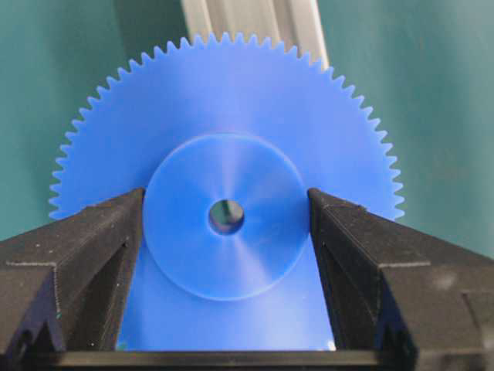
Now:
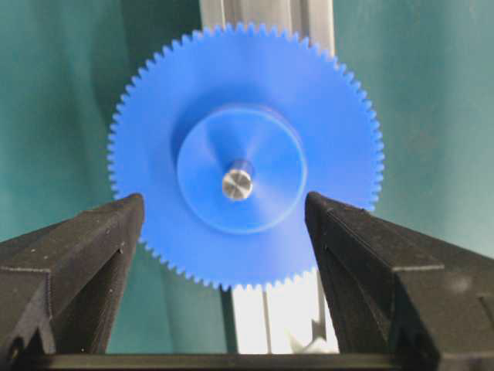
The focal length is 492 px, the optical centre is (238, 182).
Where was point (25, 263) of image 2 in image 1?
on the gripper
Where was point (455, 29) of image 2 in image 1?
[441, 11]
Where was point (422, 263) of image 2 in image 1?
on the gripper
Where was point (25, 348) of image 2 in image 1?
on the gripper
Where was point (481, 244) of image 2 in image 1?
out of view
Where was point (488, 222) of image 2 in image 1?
out of view
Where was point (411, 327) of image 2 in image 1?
on the gripper
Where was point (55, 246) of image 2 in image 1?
on the gripper
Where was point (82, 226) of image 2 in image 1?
on the gripper
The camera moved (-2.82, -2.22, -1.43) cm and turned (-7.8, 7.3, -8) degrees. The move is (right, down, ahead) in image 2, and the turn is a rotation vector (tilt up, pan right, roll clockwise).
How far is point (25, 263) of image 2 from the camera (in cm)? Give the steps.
Same point in image 1: it moves with the camera, so can't triangulate
Estimated depth ≈ 9.7 cm
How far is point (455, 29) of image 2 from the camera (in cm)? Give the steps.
Same point in image 1: (441, 11)
Lens distortion: small
With the camera's turn undone = (441, 11) rotated by (7.8, -7.3, 8) degrees = (406, -31)
Shift in y = -31 - 29 = -60 px
Pixels from centre = -31 - 182 = -213 px
Depth = (focal length × move down - pixels from centre × move ahead) / shift = (492 × (-2.22) - (-213) × (-1.43)) / (-60) = (-1092.24 - 304.59) / (-60) = -1396.83 / (-60) = 23.3 cm
